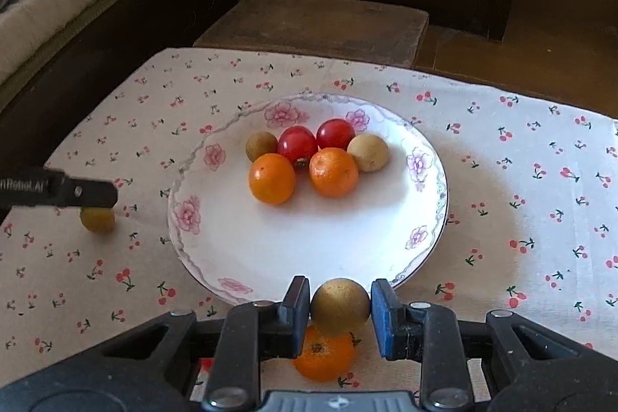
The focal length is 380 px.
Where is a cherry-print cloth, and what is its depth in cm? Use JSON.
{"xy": [556, 230], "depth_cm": 24.7}
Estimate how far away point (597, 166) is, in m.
0.280
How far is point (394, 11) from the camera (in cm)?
45.3
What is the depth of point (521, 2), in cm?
100.3
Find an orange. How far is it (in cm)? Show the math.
Pixel: (333, 168)
Endpoints: (325, 148), (342, 196)
Span in the image = √((342 - 325)² + (196 - 148)²) = 51 px
Physical span ≈ 3.4 cm
Depth = focal length · physical span / span in the image = 380 · 3.4 / 51 = 25.3 cm
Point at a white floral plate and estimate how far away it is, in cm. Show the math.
Pixel: (243, 248)
Endpoints: (168, 212), (445, 178)
Span in the image = √((445 - 168)² + (212 - 178)²) = 279 px
Physical span ≈ 18.6 cm
Depth = focal length · physical span / span in the image = 380 · 18.6 / 279 = 25.3 cm
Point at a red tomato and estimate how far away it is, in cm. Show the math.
Pixel: (335, 132)
Endpoints: (317, 133), (355, 134)
Span in the image = √((355 - 317)² + (134 - 133)²) = 38 px
Physical span ≈ 2.9 cm
Depth = focal length · physical span / span in the image = 380 · 2.9 / 38 = 29.0 cm
